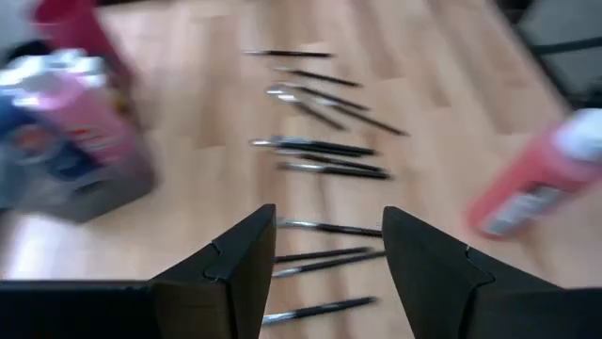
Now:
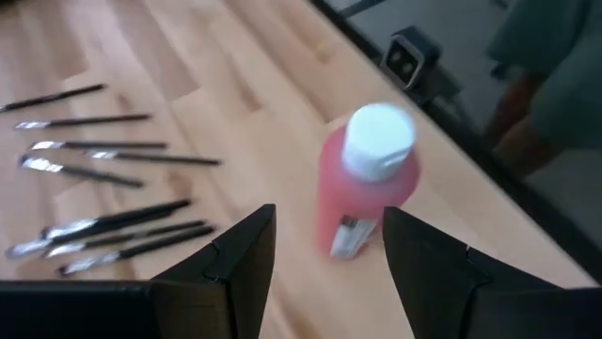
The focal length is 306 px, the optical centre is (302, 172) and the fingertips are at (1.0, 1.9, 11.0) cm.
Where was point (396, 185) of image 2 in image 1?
[594, 168]
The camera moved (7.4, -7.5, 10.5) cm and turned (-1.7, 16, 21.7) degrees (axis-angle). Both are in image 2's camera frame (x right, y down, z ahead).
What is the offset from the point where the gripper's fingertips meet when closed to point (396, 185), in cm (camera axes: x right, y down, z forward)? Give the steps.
Match in image 1: (594, 168)
Lens distortion: small
Without the rotation = (594, 168) rotated by (1.7, -16, -21.7) degrees = (446, 86)
Parallax in y = 86 - 185 = -99 px
Pixels from centre = 86 - 172 = -86 px
Depth = (focal length · move down - pixels from centre · move ahead) / parallax = (306 · (-7.5) - (-86) · 10.5) / (-99) = (-2295 - (-903)) / (-99) = -1392 / (-99) = 14.1 cm
Right of the camera = (x - centre x) · depth / focal length = (396 - 302) · 14.1 / 306 = 4.3 cm
Down from the camera = (y - centre y) · depth / focal length = (185 - 172) · 14.1 / 306 = 0.6 cm
From the fingertips = (right, down, depth) - fingertips = (4.3, 0.6, 14.1) - (1.0, 1.9, 11.0) = (3.3, -1.3, 3.1) cm
Between the fingers? no
